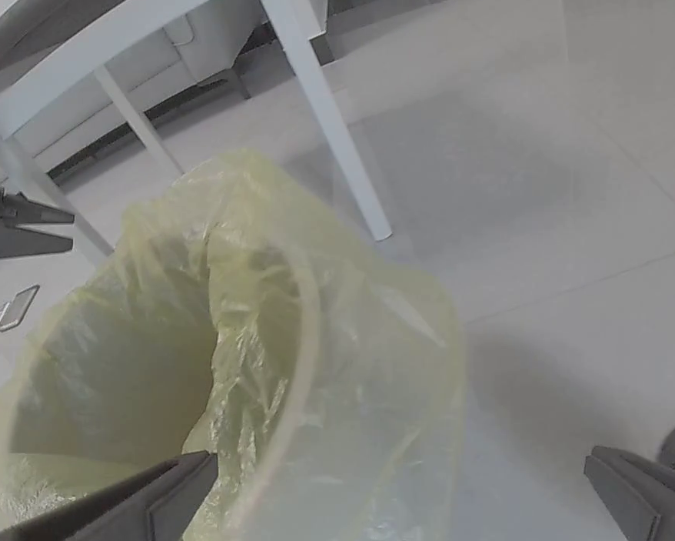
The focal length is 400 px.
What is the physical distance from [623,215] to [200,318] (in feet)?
1.515

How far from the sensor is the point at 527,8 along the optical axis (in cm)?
94.4

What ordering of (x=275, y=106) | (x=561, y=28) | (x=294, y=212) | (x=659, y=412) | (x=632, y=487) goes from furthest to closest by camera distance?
1. (x=275, y=106)
2. (x=561, y=28)
3. (x=659, y=412)
4. (x=294, y=212)
5. (x=632, y=487)

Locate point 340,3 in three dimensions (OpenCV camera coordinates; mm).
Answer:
(-19, -1221, 1625)

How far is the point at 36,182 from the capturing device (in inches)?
15.54

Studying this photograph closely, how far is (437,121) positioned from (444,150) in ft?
0.343

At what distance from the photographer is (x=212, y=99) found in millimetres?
1394

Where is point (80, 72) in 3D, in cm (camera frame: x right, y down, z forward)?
(-25.4, -18.6, 33.1)

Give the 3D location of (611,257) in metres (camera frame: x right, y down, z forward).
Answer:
(0.298, -0.013, 0.372)

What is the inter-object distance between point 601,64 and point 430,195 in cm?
48.5

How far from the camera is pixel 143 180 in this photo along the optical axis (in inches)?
44.34

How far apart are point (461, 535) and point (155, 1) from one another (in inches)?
20.81

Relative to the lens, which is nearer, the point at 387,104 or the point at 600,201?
the point at 600,201

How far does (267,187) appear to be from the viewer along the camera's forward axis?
0.228 metres

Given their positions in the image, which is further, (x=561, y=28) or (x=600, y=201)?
(x=561, y=28)

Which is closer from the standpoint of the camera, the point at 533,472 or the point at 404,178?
the point at 533,472

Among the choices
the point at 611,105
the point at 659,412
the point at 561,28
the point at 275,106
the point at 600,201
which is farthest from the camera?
the point at 275,106

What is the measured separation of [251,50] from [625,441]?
1970mm

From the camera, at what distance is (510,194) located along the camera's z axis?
496mm

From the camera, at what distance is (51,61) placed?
1.035 feet

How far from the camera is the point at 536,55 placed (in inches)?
28.73

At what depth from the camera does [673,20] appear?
0.643 meters

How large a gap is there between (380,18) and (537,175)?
1198 mm
